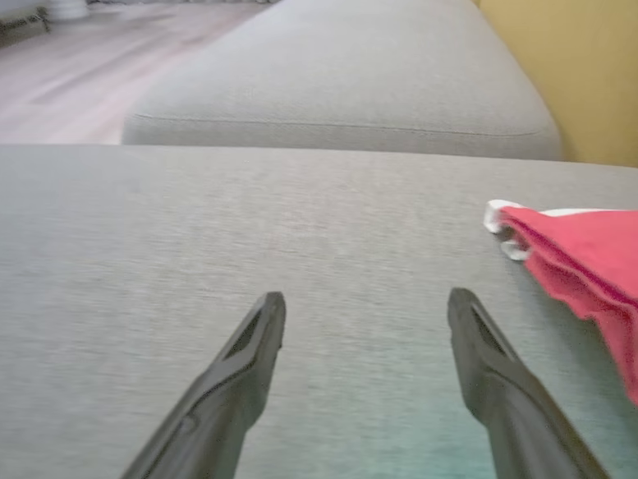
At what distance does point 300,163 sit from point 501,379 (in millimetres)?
244

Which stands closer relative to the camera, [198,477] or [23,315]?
[198,477]

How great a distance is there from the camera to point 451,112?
0.46 meters

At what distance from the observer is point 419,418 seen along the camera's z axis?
5.11 inches

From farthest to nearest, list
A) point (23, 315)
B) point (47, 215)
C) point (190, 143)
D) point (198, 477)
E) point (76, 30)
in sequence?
point (76, 30) → point (190, 143) → point (47, 215) → point (23, 315) → point (198, 477)

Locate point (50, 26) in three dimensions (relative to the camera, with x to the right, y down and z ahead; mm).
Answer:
(-1695, -1345, 2787)

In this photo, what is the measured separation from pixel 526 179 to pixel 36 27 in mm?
3364

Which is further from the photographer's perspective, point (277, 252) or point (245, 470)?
point (277, 252)

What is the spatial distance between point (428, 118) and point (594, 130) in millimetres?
209

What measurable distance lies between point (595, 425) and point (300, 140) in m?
0.41

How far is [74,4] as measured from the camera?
2.86 metres

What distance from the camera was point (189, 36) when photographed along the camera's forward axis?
7.826 feet

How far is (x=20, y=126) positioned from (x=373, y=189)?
62.90 inches

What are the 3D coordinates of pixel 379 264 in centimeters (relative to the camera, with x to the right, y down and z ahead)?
(2.9, 1.2, 19.3)

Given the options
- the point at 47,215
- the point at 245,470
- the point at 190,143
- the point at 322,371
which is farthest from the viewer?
the point at 190,143

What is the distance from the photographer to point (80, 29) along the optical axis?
2667mm

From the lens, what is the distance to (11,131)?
4.635ft

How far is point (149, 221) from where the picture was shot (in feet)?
0.75

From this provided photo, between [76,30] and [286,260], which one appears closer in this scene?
[286,260]

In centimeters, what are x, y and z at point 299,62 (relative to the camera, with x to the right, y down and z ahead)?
(-2.4, -23.1, 55.3)

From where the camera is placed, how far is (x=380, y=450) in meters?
0.12

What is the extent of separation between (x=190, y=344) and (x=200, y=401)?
8.9cm

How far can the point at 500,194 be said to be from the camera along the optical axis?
253mm
